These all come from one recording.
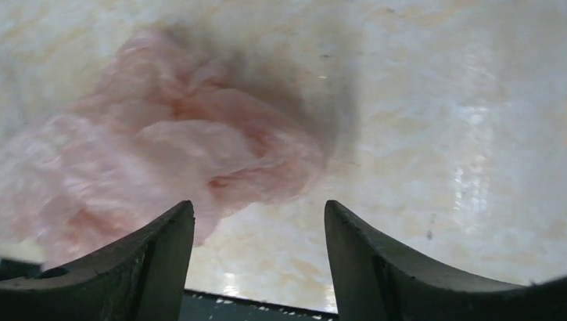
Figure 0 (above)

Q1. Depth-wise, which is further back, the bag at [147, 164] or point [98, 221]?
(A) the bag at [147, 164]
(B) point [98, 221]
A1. B

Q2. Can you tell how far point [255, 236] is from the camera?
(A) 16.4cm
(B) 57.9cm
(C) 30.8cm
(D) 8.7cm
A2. C

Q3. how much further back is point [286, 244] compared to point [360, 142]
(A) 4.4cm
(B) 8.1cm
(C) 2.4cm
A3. A

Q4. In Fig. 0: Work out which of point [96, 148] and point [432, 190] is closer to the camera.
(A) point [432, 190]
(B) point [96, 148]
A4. B

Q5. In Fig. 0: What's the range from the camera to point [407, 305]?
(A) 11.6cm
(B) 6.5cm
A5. B

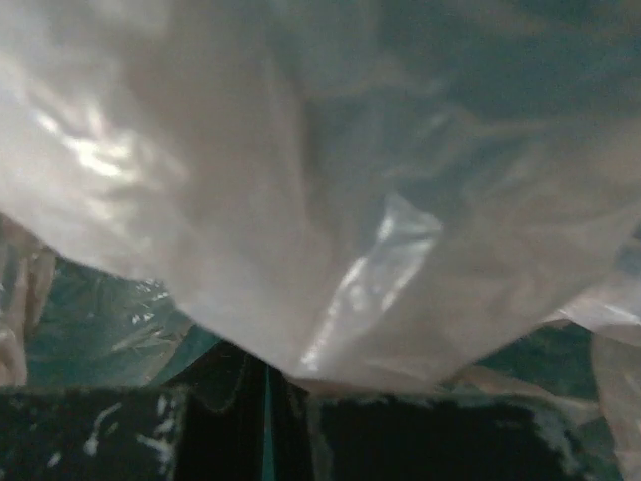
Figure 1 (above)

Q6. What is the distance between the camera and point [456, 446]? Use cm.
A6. 3.2cm

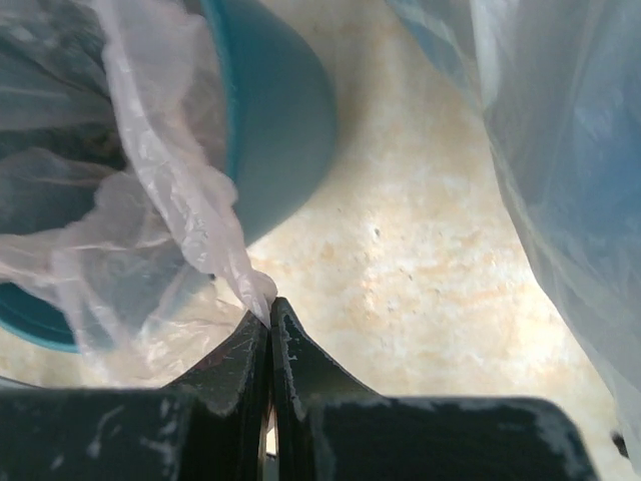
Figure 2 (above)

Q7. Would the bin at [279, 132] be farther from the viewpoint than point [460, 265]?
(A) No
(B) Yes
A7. A

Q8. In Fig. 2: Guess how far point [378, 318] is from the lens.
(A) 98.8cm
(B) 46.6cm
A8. B

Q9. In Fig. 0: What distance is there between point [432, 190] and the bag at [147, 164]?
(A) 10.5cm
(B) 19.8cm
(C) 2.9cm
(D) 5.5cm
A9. B

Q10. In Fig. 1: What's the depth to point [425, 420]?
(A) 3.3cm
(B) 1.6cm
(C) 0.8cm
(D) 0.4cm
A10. A

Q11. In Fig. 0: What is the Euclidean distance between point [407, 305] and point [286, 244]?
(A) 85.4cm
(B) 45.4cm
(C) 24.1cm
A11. C

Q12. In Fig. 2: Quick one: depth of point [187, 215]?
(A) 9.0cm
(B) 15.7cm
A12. B

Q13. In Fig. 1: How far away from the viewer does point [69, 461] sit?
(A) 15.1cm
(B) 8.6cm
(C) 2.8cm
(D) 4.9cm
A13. C

